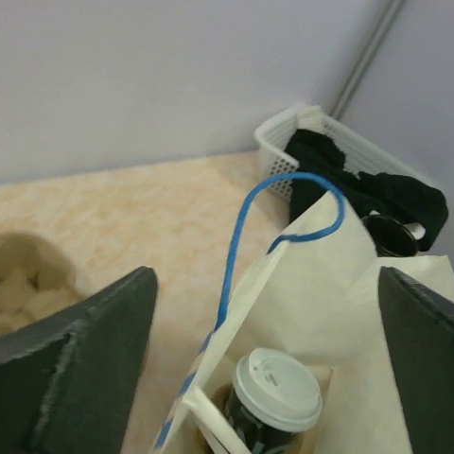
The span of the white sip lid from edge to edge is 8.4 centimetres.
